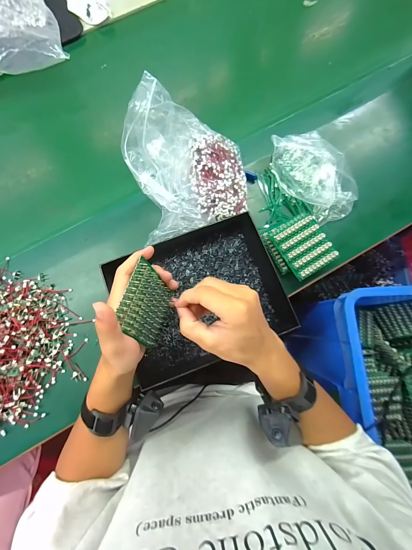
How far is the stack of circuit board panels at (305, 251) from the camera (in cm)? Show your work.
Endpoints: (282, 222), (313, 274)
Actual span: about 10.3 cm
Span in pixels = sqrt((313 - 282)^2 + (274 - 222)^2) = 61 px
Focal length: about 240 px
Depth = focal length * actual span / span in pixels = 240 * 10.3 / 61 = 40.5 cm
